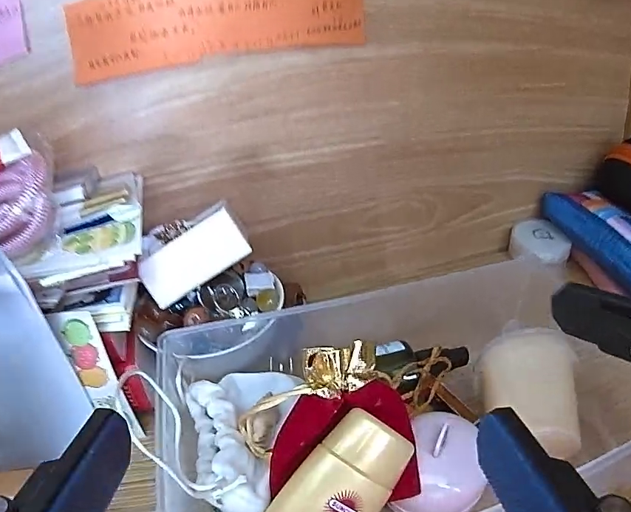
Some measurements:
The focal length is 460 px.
<question>The spot at [529, 269] closer than the spot at [622, 91]? (yes/no)</question>
<answer>yes</answer>
<question>Of the spot at [530, 293] and the spot at [292, 217], which sits deeper in the scene?</question>
<answer>Farther: the spot at [292, 217]</answer>
<question>Depth estimate for the spot at [446, 316], please. Round it.</question>
<answer>The depth is 30cm.</answer>
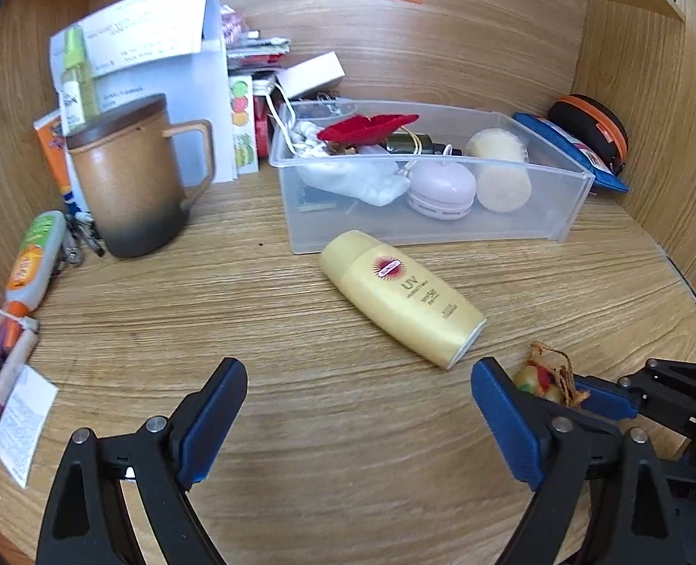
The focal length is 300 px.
<question>The spot at [472, 415] closer than the spot at [374, 66]? (yes/no)</question>
<answer>yes</answer>
<question>Of the spot at [373, 332] and the spot at [591, 455], which sits deeper in the scene?</question>
<answer>Farther: the spot at [373, 332]</answer>
<question>Depth estimate for the spot at [514, 245], please. Round it.</question>
<answer>The depth is 24cm.</answer>
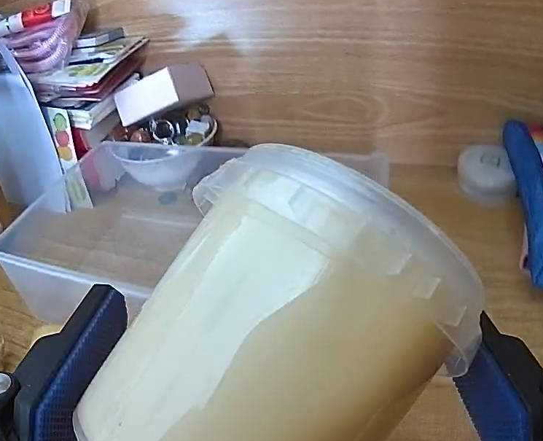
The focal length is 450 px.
<question>The spot at [173, 388] closer than the spot at [103, 302]? (yes/no)</question>
<answer>yes</answer>
<question>Of the spot at [178, 290] and the spot at [160, 9], which sits deeper in the scene?</question>
<answer>Farther: the spot at [160, 9]</answer>
<question>Depth estimate for the spot at [1, 408], please. Round it.</question>
<answer>The depth is 7cm.</answer>
